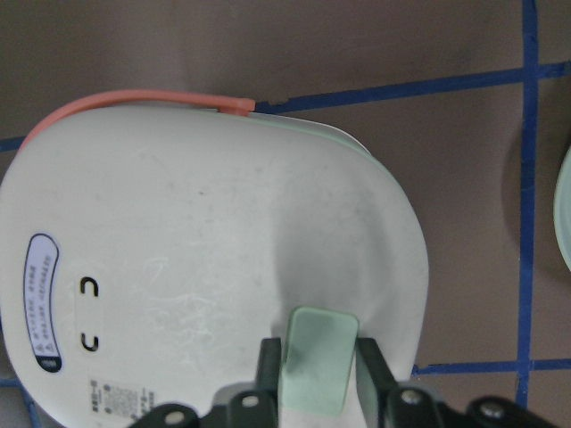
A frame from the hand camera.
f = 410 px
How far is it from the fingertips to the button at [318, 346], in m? 0.008 m
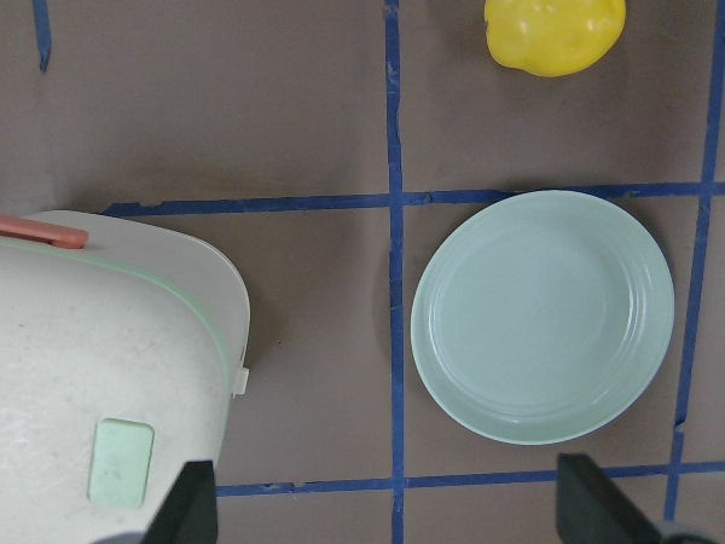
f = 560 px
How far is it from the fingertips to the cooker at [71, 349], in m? 0.159 m
